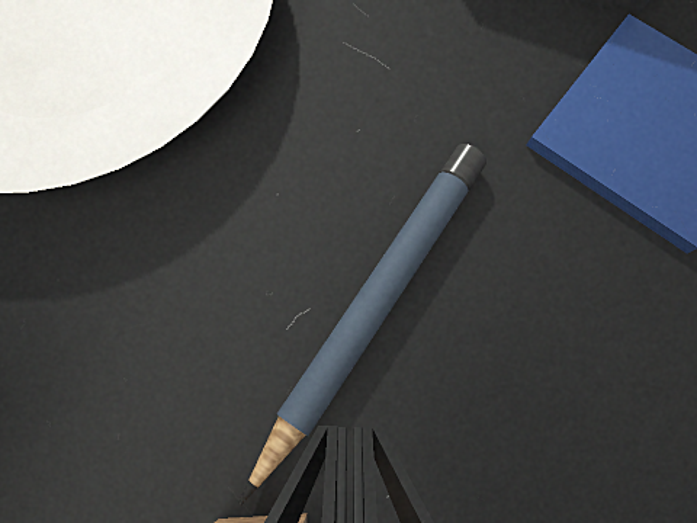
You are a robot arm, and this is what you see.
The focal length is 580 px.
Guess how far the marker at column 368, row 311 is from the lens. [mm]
189 mm.
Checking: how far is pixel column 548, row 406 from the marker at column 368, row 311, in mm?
About 68 mm, straight-line.
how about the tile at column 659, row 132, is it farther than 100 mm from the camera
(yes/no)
yes
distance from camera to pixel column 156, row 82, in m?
Close to 0.218 m.
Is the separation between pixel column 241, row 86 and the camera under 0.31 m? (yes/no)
yes
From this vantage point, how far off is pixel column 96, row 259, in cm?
Maybe 20.5 cm.
